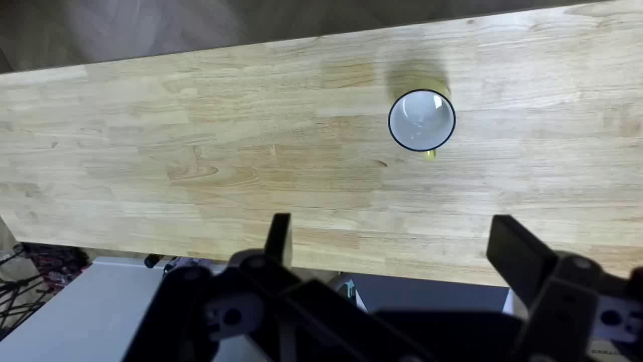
1. Tell me the depth offset from the mug at (422, 120) to the spot at (367, 298). I need it in inches.
That's about 21.9 inches.
